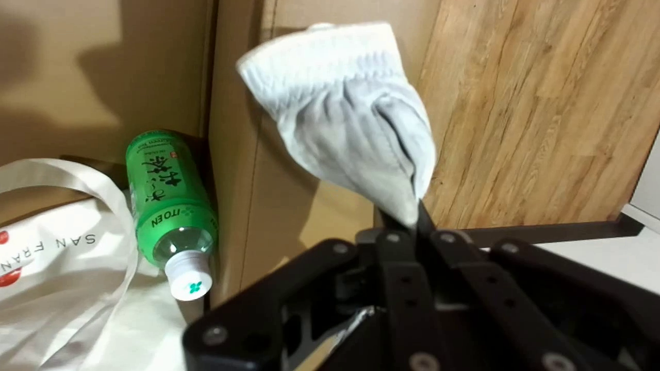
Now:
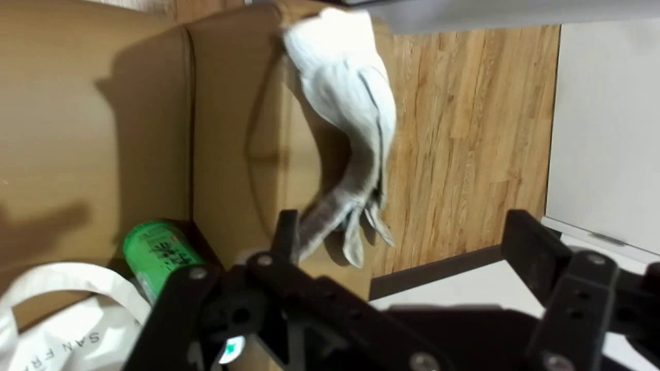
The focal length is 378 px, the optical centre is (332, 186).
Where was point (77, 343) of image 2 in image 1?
[72, 241]
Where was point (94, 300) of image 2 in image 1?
[92, 202]
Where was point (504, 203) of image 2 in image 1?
[582, 180]
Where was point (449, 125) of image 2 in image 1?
[538, 81]
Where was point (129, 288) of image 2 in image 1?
[120, 198]
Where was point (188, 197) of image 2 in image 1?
[202, 111]
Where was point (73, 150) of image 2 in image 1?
[71, 35]
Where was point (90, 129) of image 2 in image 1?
[91, 13]
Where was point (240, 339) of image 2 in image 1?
[208, 280]
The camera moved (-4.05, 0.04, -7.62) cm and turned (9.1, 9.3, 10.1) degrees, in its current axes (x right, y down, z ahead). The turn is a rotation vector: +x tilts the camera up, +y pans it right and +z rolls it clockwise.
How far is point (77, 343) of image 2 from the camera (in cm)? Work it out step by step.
Same point in image 1: (72, 241)
Lens distortion: small
Corrected for the turn = (72, 241) rotated by (-9.1, -9.3, -10.1) degrees = (-25, 378)
Parallax in x = -25 − 77 = -102 px
Pixels from centre = -25 − 332 = -357 px
Depth = (focal length × move right − pixels from centre × move ahead) / parallax = (378 × (-4.05) − (-357) × (-7.62)) / (-102) = (-1530.9 − 2720.34) / (-102) = -4251.24 / (-102) = 41.7 cm
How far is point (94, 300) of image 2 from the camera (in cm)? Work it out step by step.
Same point in image 1: (92, 202)
Lens distortion: small
Corrected for the turn = (92, 202) rotated by (-9.1, -9.3, -10.1) degrees = (-1, 324)
Parallax in x = -1 − 94 = -95 px
Pixels from centre = -1 − 332 = -333 px
Depth = (focal length × move right − pixels from centre × move ahead) / parallax = (378 × (-4.05) − (-333) × (-7.62)) / (-95) = (-1530.9 − 2537.46) / (-95) = -4068.36 / (-95) = 42.8 cm
